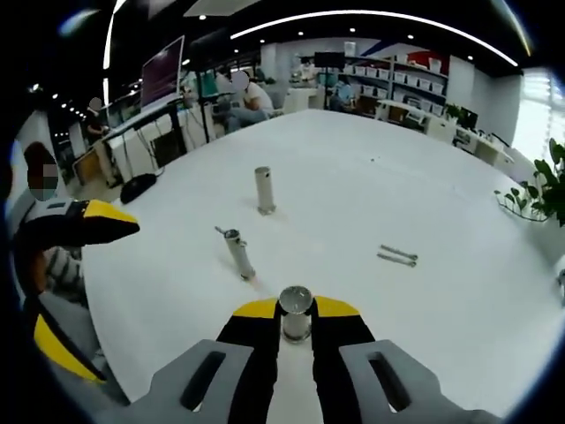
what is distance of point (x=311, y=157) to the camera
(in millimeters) 407 mm
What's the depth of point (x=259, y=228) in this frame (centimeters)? 24.0 cm
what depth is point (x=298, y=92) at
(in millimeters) 2861 mm
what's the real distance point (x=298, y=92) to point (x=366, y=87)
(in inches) 95.1 in
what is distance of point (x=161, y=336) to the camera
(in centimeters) 12.3 cm
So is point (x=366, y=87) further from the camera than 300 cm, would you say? yes
